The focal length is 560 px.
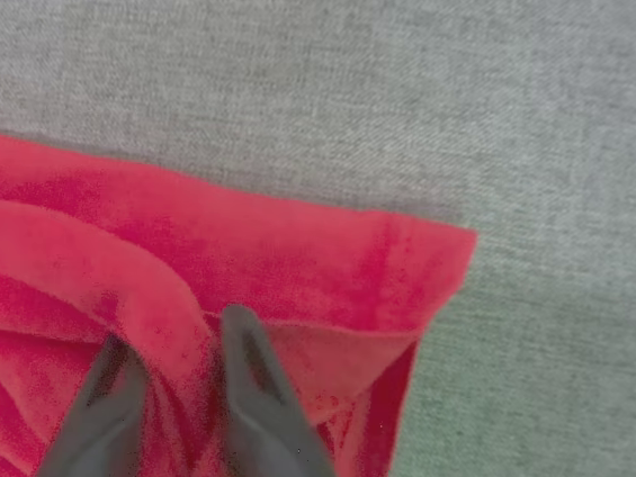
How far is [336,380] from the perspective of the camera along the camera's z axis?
0.121 m

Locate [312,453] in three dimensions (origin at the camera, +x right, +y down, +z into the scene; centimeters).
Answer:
(-0.1, 2.6, 7.1)

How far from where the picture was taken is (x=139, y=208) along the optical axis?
11.8 cm

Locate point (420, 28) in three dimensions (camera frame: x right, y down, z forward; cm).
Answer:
(2.2, -4.8, 13.5)

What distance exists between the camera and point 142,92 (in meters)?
0.128

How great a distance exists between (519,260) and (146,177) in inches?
3.33

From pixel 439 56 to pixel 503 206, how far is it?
36 millimetres

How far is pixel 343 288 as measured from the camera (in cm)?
12.3

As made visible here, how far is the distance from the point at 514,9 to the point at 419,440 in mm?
100

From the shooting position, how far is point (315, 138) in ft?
0.435

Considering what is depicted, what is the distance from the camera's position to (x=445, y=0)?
0.136m

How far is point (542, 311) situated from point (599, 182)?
3.1 cm

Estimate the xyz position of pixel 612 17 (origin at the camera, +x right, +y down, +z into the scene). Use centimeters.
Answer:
(6.3, -4.9, 14.0)

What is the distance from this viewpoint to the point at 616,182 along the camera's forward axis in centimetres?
14.0

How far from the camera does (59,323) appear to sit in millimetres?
110

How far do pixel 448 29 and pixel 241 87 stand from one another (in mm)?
48

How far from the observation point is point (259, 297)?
0.120 metres

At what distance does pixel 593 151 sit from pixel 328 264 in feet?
0.211
